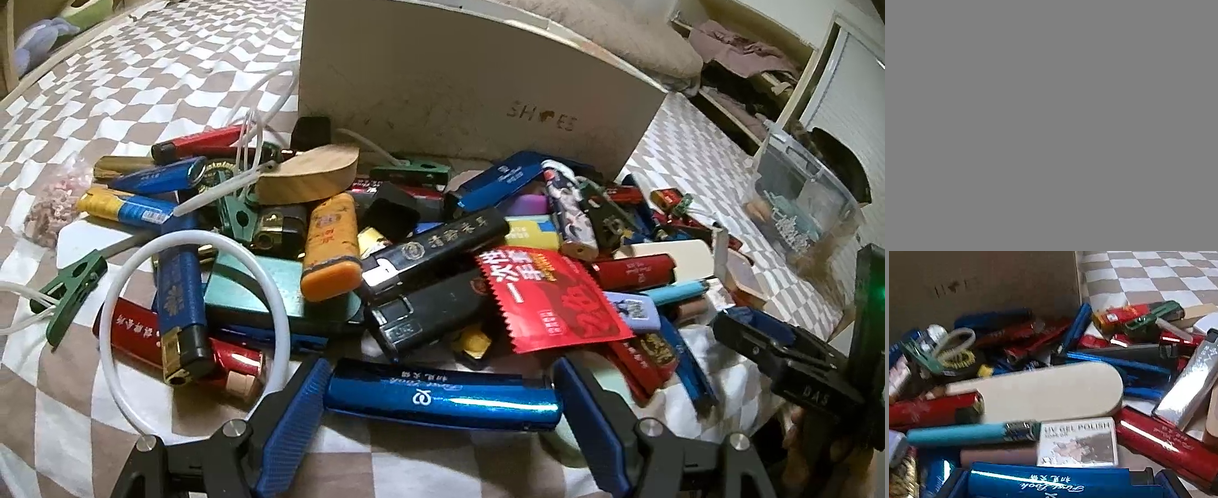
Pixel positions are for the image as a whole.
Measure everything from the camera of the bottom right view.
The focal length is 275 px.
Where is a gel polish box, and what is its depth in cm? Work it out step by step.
Pixel: (1080, 443)
Edge pixels: (1037, 443), (1116, 441)
Size in the image = √((1116 - 1037)² + (443 - 441)²) = 79 px
True size ≈ 3.9 cm
Distance from the camera = focal length × true size / size in the image = 275 × 3.9 / 79 = 13.6 cm
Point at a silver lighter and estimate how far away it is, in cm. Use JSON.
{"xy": [1195, 378], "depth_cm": 15.4}
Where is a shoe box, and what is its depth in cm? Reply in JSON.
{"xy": [972, 271], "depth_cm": 22.4}
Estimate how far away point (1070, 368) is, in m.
0.16
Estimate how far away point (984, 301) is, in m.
0.25
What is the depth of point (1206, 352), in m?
0.16
